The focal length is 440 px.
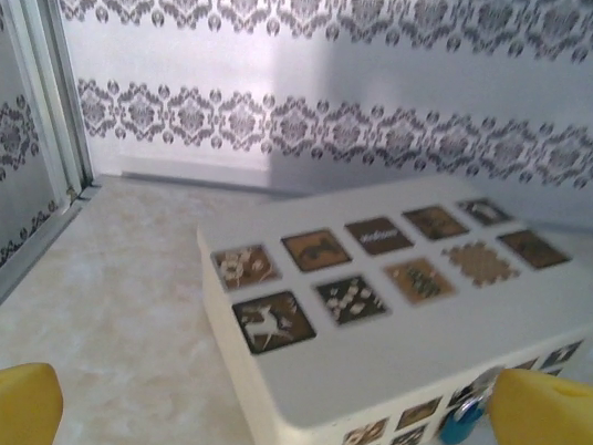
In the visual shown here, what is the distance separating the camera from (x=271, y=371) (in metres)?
0.221

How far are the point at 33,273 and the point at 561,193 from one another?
56.6cm

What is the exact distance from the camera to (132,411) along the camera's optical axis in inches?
11.13

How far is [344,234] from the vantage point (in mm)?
319

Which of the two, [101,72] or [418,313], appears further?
[101,72]

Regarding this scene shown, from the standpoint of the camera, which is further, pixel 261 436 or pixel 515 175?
pixel 515 175

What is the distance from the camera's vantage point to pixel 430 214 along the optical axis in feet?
1.144

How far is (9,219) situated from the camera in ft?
1.477

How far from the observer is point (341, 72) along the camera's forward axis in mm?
463

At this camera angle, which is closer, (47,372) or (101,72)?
(47,372)

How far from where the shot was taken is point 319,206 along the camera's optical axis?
34.6cm

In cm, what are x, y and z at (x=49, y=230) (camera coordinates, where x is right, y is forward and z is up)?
(-27.5, 46.6, -0.9)

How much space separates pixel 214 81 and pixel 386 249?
0.944ft

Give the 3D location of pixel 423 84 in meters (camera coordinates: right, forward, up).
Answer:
(0.132, 0.464, 0.144)

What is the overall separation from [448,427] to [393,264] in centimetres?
10.6

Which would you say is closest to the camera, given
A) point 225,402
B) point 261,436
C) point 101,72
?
point 261,436

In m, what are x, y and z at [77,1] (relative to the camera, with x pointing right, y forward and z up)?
(-0.226, 0.439, 0.229)

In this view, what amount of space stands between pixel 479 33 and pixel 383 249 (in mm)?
264

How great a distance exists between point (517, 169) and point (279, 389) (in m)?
0.415

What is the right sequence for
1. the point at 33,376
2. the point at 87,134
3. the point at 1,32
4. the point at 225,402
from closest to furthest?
1. the point at 33,376
2. the point at 225,402
3. the point at 1,32
4. the point at 87,134

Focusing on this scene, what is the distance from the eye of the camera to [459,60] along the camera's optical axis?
44.8cm

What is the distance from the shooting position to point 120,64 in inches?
18.64
